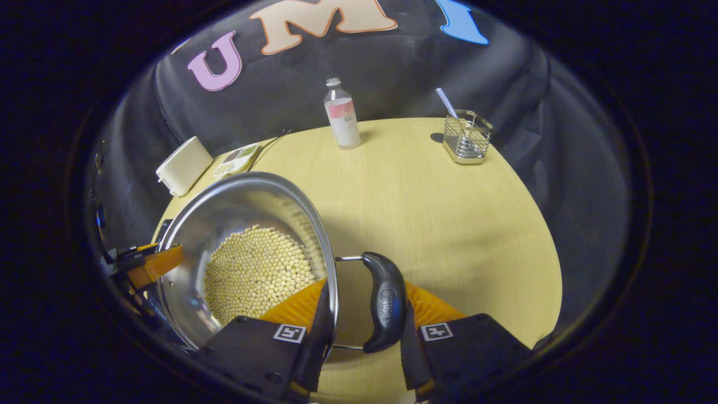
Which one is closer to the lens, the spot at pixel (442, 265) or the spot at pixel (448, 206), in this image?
spot at pixel (442, 265)

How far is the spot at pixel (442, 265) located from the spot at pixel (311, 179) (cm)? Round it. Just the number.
30

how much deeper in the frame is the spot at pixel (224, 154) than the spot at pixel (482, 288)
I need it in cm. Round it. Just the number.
38

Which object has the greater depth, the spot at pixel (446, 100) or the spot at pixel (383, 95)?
spot at pixel (383, 95)

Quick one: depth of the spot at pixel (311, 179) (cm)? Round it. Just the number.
36

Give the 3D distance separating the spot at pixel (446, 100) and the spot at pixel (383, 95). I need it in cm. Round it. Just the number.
22

